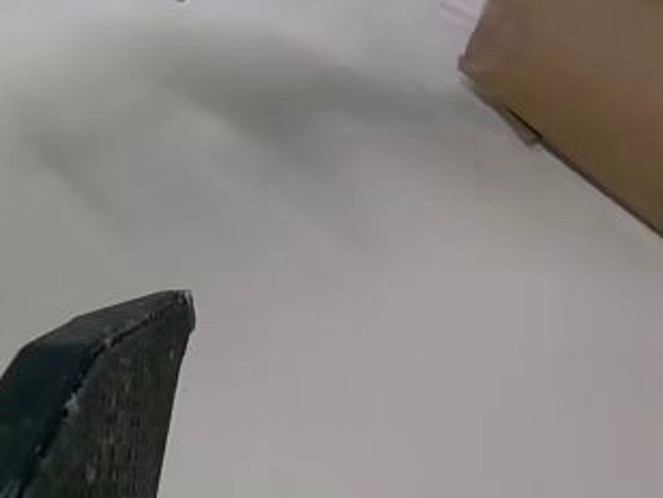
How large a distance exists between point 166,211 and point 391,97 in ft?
0.38

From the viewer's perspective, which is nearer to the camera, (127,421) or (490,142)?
(127,421)

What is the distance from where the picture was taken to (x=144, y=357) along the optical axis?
3.48 inches

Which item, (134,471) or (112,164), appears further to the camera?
(112,164)

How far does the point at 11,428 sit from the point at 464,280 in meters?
0.23

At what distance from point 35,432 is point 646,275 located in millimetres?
259

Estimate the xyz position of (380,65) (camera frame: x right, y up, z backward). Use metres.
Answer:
(0.024, 0.085, -0.393)

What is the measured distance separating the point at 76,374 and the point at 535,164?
0.940ft

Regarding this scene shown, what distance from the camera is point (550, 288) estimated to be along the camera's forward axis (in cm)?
28.6

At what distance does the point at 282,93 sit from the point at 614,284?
170mm

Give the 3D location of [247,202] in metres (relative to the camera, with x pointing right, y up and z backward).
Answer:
(-0.031, 0.017, -0.321)

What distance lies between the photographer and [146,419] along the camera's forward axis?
8.9 centimetres

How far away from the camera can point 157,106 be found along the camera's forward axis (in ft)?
1.20

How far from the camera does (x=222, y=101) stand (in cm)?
36.9

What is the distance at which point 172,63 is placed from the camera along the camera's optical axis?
1.285ft

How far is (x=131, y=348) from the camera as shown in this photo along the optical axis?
85mm

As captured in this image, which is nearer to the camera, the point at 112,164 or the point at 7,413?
the point at 7,413

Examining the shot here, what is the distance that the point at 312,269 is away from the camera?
29.5 cm

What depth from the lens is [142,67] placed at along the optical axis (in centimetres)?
38.8

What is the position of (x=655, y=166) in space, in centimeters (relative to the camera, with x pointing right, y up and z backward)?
(11.5, 2.9, -29.1)

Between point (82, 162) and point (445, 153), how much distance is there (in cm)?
14.4
